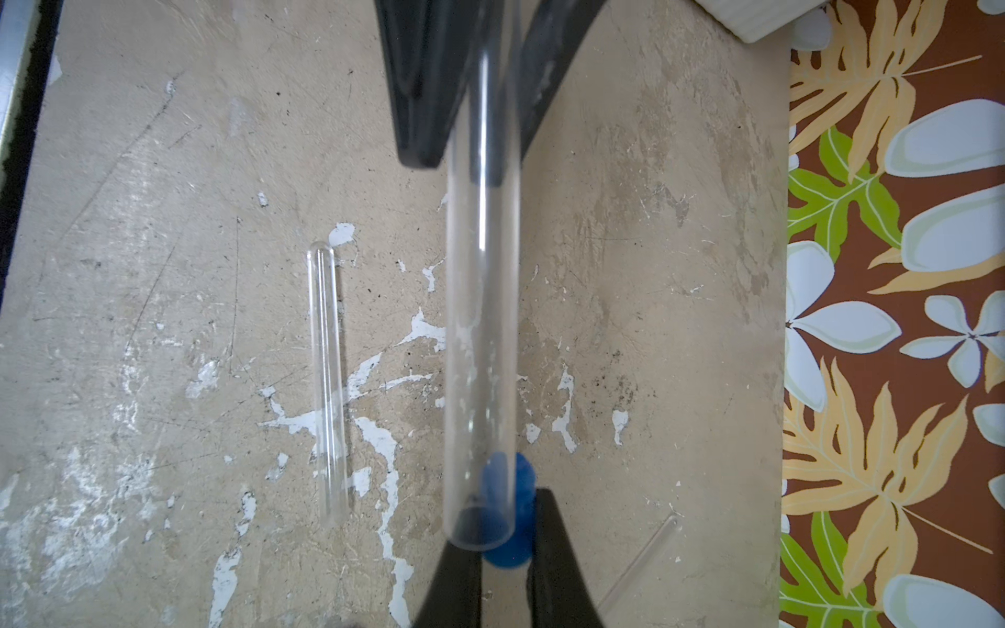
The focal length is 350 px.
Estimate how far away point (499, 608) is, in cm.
25.9
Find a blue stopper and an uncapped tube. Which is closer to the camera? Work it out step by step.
Blue stopper: pixel (521, 534), depth ≈ 8.2 cm
Uncapped tube: pixel (326, 381), depth ≈ 20.7 cm
Compare the depths: 8.2 < 20.7
Answer: blue stopper
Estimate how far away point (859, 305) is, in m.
0.460
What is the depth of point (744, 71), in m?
0.455
